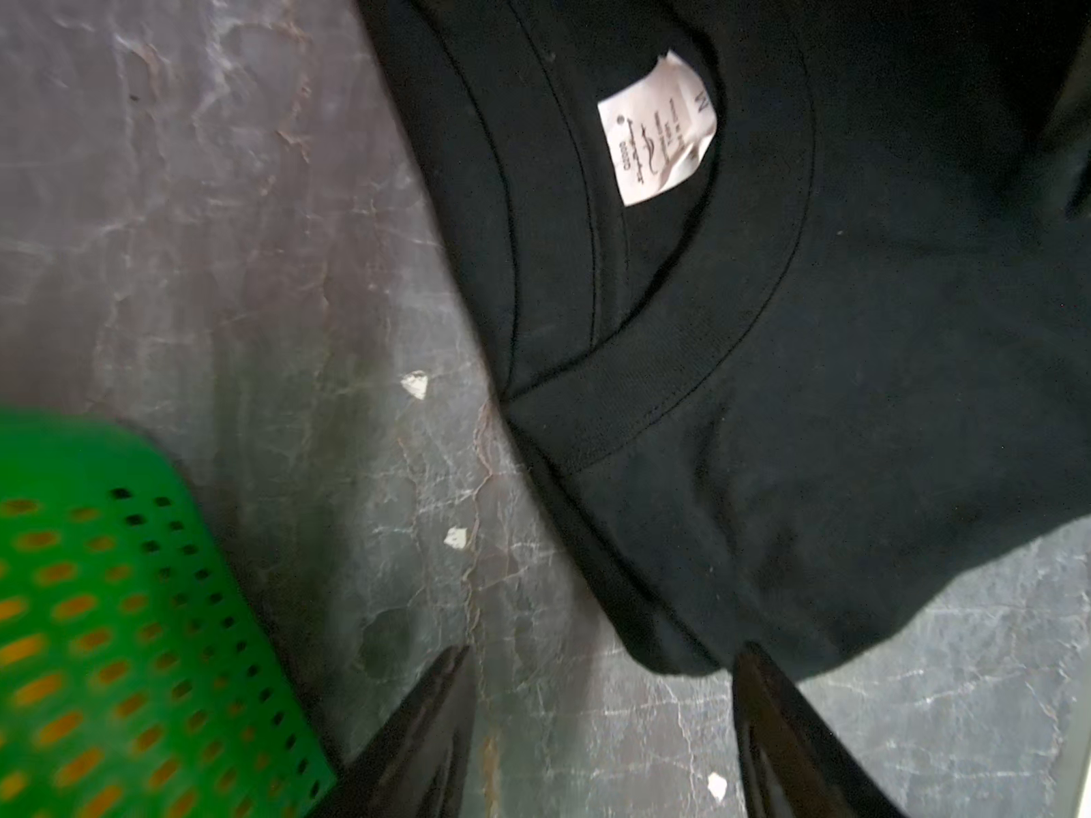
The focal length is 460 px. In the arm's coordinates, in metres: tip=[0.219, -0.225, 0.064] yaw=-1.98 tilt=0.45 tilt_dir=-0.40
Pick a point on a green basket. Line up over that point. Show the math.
Green basket: pixel (127, 705)
Where the gripper would land: (604, 579)
Gap right in the image ~ -0.093 m
Gap up in the image ~ -0.004 m
Image right, in the arm's axes = (cos(yaw), sin(yaw)) = (cos(-1.98), sin(-1.98)) = (-0.398, -0.917)
Image up, in the arm's axes = (-sin(yaw), cos(yaw)) = (0.917, -0.398)
Move = gap right * image right + gap up * image up = -0.093 * (-0.398, -0.917) + (-0.004) * (0.917, -0.398) = (0.033, 0.087) m
Goal = tip + move = (0.219, -0.225) + (0.033, 0.087) = (0.252, -0.138) m
Distance to move = sqrt(0.033**2 + 0.087**2) = 0.093 m
Lined up before the move (within 0.02 m)? 0.093 >= 0.02, so no
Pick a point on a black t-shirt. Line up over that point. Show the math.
Black t-shirt: pixel (832, 367)
Where the gripper would land: (604, 579)
Gap right in the image ~ 0.067 m
Gap up in the image ~ 0.059 m
Image right, in the arm's axes = (cos(yaw), sin(yaw)) = (cos(-1.98), sin(-1.98)) = (-0.398, -0.917)
Image up, in the arm's axes = (-sin(yaw), cos(yaw)) = (0.917, -0.398)
Move = gap right * image right + gap up * image up = 0.067 * (-0.398, -0.917) + 0.059 * (0.917, -0.398) = (0.027, -0.085) m
Goal = tip + move = (0.219, -0.225) + (0.027, -0.085) = (0.246, -0.310) m
Distance to move = sqrt(0.027**2 + (-0.085)**2) = 0.089 m
Lined up before the move (within 0.02 m)? 0.089 >= 0.02, so no
